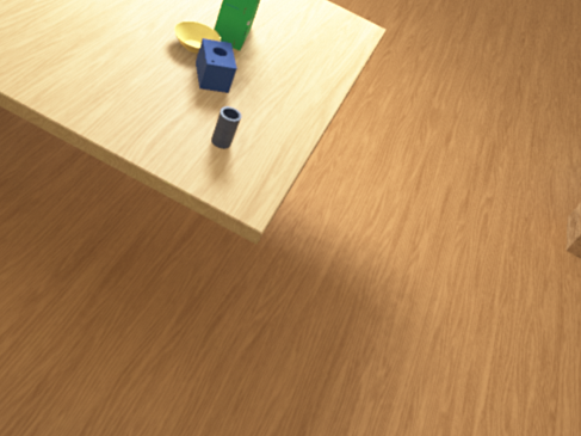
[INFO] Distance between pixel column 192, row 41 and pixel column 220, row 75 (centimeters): 17
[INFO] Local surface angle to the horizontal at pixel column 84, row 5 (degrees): 0
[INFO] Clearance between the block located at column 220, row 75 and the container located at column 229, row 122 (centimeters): 13
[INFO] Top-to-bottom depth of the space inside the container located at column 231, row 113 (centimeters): 6
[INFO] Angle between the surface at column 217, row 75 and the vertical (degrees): 0
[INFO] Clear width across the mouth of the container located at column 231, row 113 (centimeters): 3
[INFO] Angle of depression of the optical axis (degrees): 42
